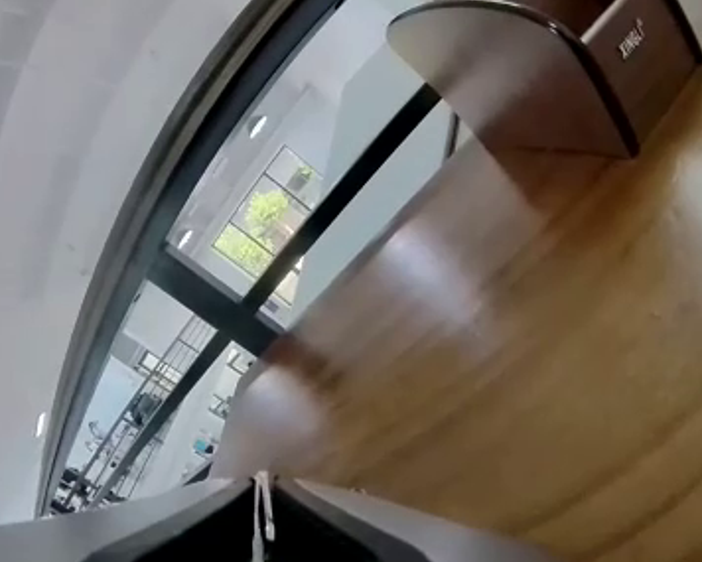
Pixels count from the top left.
how far past the point at (215, 91) is the point at (91, 340), depth-wise
Give it in cm. A rough figure will do. Tell me briefly.
The difference in camera distance, the point at (91, 340) minus the point at (215, 91), is 8 cm.

Depth estimate for the point at (231, 336), please. Give it in cm. A rough figure will do. Tell me briefly.
Seen from the camera, the point at (231, 336) lies at a depth of 45 cm.

What distance is the point at (140, 241) from the camera at? Give it in cm. A rough figure will do. Tell me briefly.
The range from the camera to the point at (140, 241) is 38 cm.

From the camera, how far is the point at (229, 93)? Give it in cm. A rough figure will do. Tell me briefly.
The point at (229, 93) has a depth from the camera of 34 cm.

Give me the depth of the point at (107, 292). Give it in cm. A rough figure will do. Tell me briefly.
Along the camera's viewing axis, the point at (107, 292) is 39 cm out.

What's the distance from my viewpoint to the point at (184, 135)? Give it in cm. A rough figure will do. Tell me briefly.
The point at (184, 135) appears at a camera distance of 34 cm.

Please determine how far apart the point at (215, 91) and the point at (107, 292) are. Give it in cm. A rough figure will do. Tell me briefly.
Going straight from the point at (215, 91) to the point at (107, 292) covers 36 cm.

